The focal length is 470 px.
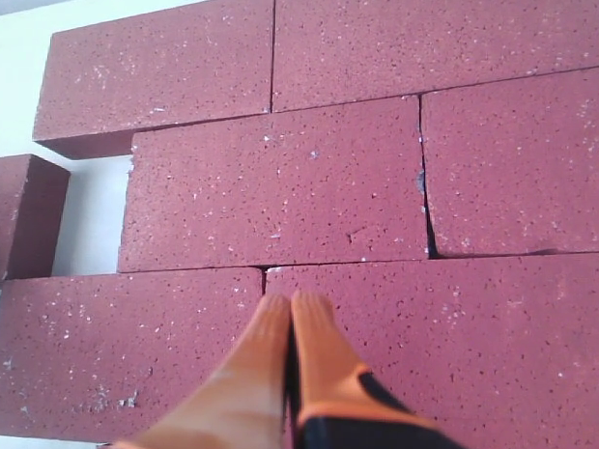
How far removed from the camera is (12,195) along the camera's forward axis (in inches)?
16.91

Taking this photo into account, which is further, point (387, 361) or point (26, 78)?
point (26, 78)

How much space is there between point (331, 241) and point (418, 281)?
63 mm

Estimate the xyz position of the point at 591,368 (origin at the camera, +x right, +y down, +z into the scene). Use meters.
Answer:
(0.159, 0.078, 0.267)

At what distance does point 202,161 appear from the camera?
378 millimetres

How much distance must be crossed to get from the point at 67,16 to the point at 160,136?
26.5cm

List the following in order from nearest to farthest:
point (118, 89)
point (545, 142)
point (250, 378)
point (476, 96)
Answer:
point (250, 378)
point (545, 142)
point (476, 96)
point (118, 89)

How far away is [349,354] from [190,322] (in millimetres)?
277

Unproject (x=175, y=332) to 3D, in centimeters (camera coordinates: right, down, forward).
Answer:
(-9.0, 7.8, 35.0)

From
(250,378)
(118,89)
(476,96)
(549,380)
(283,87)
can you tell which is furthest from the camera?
(118,89)

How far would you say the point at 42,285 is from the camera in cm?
39.7

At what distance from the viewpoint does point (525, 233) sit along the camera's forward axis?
0.962 ft

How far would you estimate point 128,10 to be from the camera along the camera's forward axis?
508 mm

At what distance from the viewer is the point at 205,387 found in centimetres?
7.7

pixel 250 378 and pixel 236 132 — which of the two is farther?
pixel 236 132

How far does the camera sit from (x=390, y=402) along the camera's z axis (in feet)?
0.24

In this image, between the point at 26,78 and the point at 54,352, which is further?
the point at 26,78

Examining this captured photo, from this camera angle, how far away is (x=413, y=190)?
0.32 meters

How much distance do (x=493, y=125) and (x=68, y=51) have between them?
1.283 ft

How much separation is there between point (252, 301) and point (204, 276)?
44mm

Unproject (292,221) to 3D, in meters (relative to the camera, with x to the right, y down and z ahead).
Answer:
(-0.005, -0.002, 0.342)

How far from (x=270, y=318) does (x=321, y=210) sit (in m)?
0.24

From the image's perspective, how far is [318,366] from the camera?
3.32 inches
